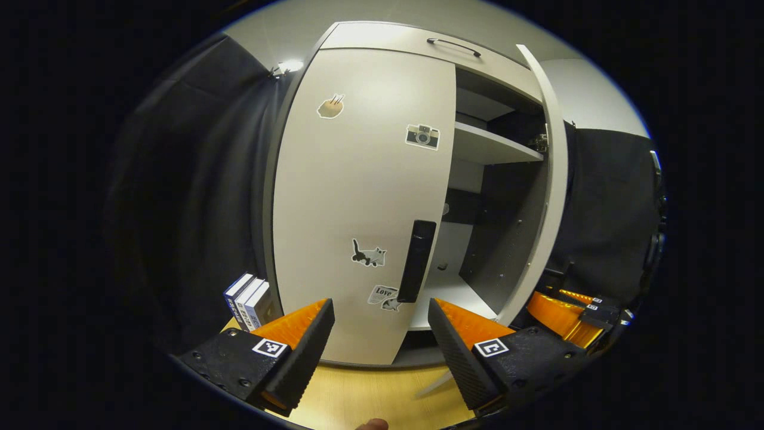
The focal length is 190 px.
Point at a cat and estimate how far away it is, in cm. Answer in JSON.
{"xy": [370, 257], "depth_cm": 27.5}
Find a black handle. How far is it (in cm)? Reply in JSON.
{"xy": [422, 232], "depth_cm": 23.5}
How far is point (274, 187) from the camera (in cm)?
23.8
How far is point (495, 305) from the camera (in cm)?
39.2
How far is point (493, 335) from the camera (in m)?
0.074
